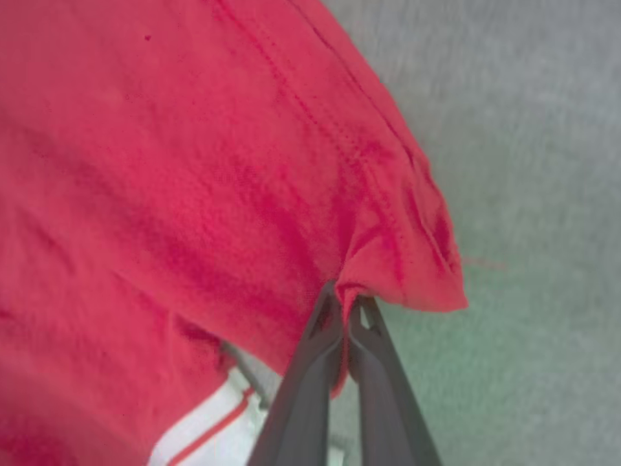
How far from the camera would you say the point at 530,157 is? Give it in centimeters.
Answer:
11.6 centimeters
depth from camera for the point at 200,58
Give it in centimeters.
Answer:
13.3 centimeters
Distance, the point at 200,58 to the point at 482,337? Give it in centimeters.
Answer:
16.6 centimeters
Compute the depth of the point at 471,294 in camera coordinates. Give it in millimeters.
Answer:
129 millimeters
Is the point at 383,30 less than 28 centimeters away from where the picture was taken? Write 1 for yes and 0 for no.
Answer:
1
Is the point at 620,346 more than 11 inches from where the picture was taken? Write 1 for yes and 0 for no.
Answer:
0
